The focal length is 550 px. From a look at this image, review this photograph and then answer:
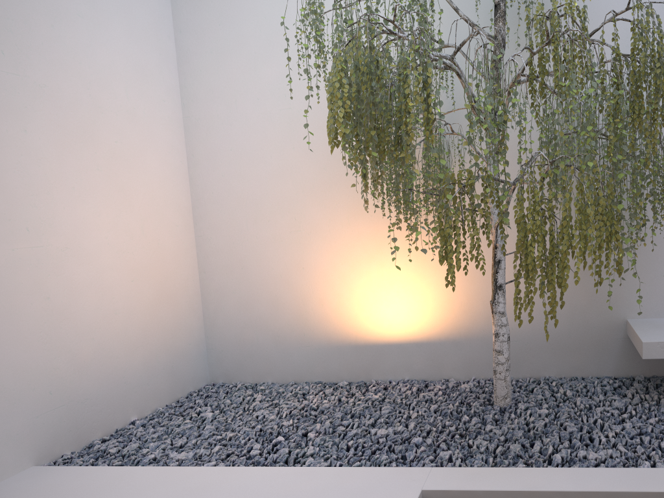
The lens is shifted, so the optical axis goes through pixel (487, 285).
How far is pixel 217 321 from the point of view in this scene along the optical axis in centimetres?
421

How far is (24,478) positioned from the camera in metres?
2.69

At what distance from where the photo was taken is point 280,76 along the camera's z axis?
3904 millimetres

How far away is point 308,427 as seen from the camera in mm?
3216

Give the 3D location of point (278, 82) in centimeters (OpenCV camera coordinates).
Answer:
(-151, -146, 391)

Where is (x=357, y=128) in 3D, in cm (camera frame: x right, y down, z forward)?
(-58, -70, 242)

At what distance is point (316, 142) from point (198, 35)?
1.16m

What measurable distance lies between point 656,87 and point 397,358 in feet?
8.45

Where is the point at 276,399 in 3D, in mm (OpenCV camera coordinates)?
(-1469, 804, 3872)

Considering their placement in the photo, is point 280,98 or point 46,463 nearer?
point 46,463

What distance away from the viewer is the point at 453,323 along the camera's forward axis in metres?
3.99

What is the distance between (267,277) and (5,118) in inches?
69.7

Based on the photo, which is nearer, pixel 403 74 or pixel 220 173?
pixel 403 74

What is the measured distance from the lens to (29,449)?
281 cm

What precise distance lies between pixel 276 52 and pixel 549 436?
3.24 meters

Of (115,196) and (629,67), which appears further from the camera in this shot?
(115,196)

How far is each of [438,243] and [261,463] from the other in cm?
184

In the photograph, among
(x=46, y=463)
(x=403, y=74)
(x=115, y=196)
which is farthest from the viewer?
(x=115, y=196)

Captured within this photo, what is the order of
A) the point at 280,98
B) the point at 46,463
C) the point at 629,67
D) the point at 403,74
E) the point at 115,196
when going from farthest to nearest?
1. the point at 280,98
2. the point at 115,196
3. the point at 46,463
4. the point at 629,67
5. the point at 403,74

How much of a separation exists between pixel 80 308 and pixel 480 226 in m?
2.42

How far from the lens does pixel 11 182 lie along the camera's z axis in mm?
2748

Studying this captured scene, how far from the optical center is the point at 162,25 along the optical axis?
3839 millimetres

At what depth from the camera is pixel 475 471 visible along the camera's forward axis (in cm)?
250
